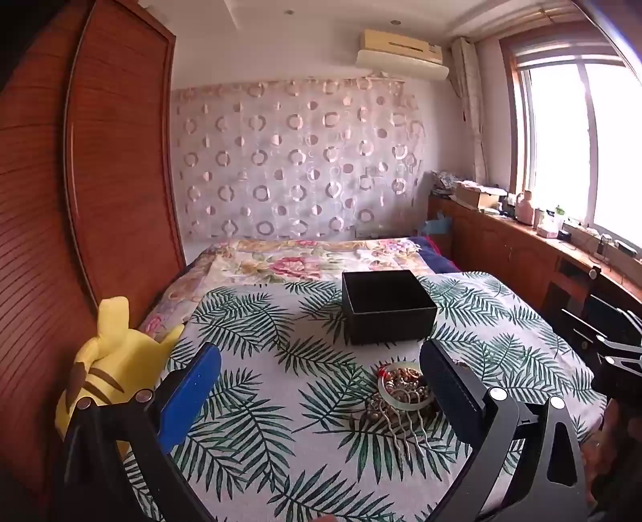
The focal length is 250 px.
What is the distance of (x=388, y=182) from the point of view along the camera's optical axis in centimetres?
208.2

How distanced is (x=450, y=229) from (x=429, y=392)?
194.8cm

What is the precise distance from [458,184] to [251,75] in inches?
78.74

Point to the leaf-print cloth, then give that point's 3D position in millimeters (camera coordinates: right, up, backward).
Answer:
(281, 402), at (-45, -149, -255)

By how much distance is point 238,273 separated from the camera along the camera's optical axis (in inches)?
46.14

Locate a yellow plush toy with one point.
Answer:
(108,361)

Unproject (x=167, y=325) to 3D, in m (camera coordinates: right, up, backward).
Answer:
(-0.511, -0.175, -0.698)

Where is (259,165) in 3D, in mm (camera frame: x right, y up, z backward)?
(-524, 926, -1932)

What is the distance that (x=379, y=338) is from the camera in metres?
0.339

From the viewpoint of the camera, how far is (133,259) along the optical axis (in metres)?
0.809

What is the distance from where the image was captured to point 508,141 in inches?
54.05

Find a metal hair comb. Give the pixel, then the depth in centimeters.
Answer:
(403, 426), 21.7 centimeters

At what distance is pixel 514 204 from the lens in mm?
1402

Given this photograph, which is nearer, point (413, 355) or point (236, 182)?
point (413, 355)

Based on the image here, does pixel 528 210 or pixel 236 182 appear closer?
pixel 528 210

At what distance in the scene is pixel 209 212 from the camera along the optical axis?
2.048 meters

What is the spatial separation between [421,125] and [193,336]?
2.402 metres

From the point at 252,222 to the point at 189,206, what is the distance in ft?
2.073

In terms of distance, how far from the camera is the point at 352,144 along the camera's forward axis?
192.8 cm

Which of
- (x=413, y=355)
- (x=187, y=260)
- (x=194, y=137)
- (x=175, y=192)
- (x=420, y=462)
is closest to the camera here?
(x=420, y=462)

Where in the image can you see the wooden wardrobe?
(120, 161)
